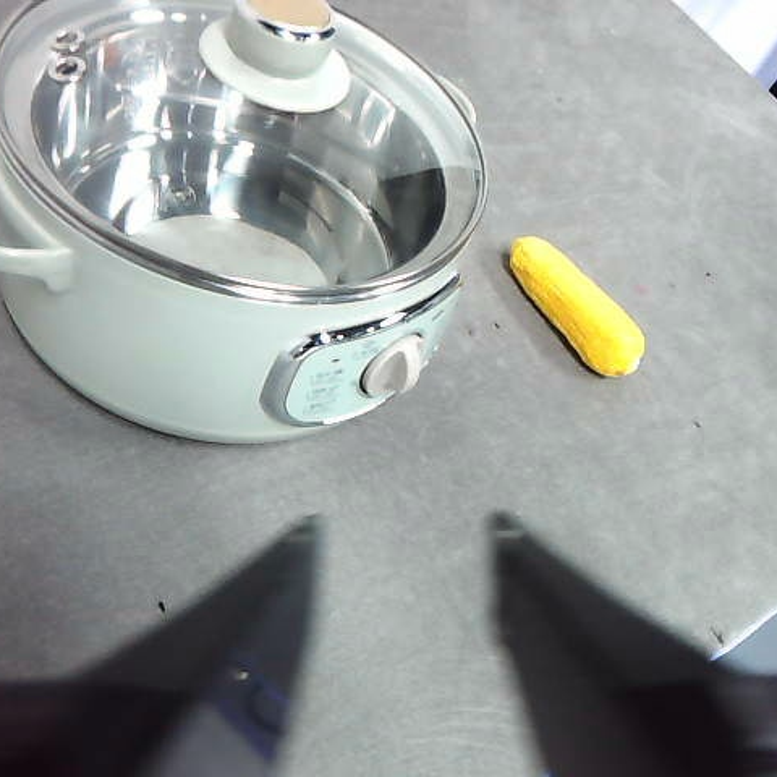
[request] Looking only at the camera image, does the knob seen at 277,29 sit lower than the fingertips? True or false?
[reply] False.
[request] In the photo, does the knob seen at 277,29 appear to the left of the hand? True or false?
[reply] True.
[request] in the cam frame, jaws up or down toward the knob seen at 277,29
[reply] Up.
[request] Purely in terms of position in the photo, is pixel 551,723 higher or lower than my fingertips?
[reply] Lower.
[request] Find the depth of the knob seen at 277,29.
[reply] 0.313 m.
